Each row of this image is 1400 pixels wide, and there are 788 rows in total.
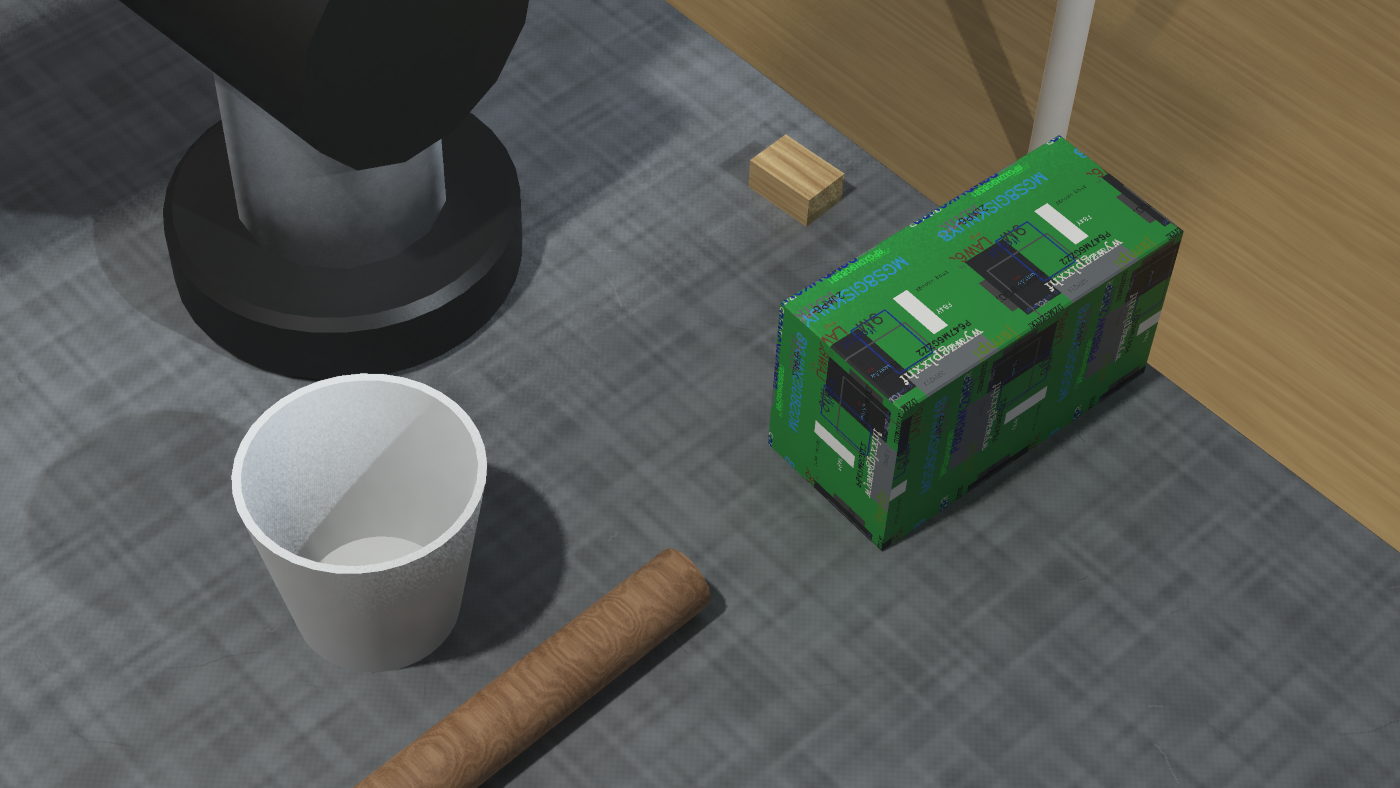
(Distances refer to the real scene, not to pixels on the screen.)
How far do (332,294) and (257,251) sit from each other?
37mm

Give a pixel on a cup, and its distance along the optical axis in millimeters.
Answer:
(361, 507), 803 millimeters

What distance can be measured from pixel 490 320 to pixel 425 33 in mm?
152

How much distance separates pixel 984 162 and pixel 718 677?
1.172 metres

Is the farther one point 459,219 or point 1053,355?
point 459,219

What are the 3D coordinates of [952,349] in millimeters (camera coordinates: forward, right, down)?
(778, 87, -15)

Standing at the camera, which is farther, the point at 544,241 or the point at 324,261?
the point at 544,241

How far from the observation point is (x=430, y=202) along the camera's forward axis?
33.92 inches

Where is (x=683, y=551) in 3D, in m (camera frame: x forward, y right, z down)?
(0.819, -0.006, 0.057)

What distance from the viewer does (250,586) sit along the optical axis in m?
0.803

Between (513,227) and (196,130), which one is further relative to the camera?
(196,130)

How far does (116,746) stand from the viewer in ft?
2.492

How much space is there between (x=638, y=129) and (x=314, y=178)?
0.184m

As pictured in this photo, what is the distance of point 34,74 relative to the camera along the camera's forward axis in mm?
970

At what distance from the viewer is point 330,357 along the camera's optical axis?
0.851 metres

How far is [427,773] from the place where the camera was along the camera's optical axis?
0.729 m

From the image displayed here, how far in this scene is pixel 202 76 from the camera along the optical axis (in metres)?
0.973

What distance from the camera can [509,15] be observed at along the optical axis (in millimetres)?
799

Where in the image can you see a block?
(796,180)
